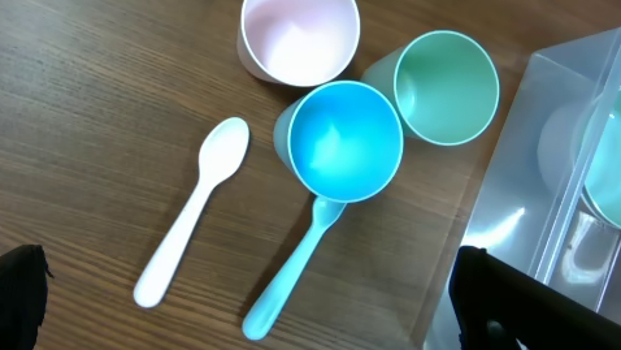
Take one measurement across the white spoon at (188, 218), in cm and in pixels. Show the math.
Actual size ≈ 15.8 cm
Opposite edges: (145, 306), (239, 119)
Size in pixels = sqrt((239 - 145)^2 + (306 - 119)^2) = 209 px
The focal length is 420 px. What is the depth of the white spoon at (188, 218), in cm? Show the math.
Distance = focal length * actual size / size in pixels = 420 * 15.8 / 209 = 31.8 cm
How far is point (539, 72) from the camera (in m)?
0.362
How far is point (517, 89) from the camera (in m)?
0.381
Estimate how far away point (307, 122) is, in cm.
33.9
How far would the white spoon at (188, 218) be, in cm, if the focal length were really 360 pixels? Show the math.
Distance = focal length * actual size / size in pixels = 360 * 15.8 / 209 = 27.2 cm
